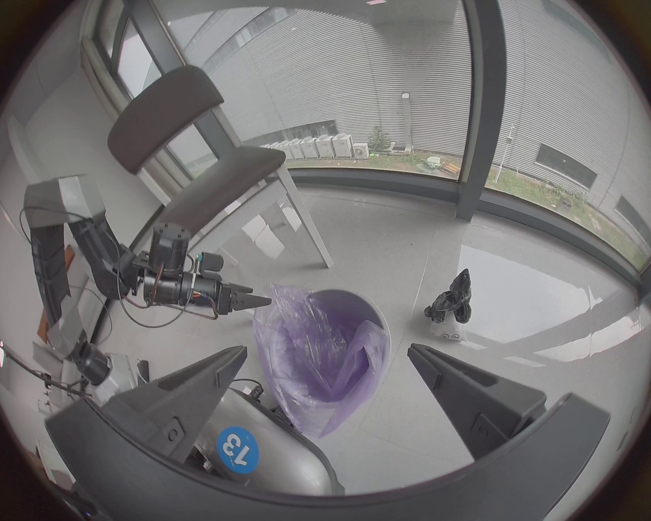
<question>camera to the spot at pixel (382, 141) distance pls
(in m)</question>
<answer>It's roughly 0.650 metres from the lens.</answer>
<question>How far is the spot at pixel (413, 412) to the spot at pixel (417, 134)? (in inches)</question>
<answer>That's roughly 36.4 inches.</answer>
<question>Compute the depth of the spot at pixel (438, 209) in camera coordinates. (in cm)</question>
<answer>Depth: 64.6 centimetres.</answer>
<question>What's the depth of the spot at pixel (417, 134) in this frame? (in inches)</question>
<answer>The spot at pixel (417, 134) sits about 21.4 inches away.</answer>
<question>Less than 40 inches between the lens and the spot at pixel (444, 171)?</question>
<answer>Yep</answer>
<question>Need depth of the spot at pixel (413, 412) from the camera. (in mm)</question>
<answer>The camera is 347 millimetres from the spot at pixel (413, 412).</answer>
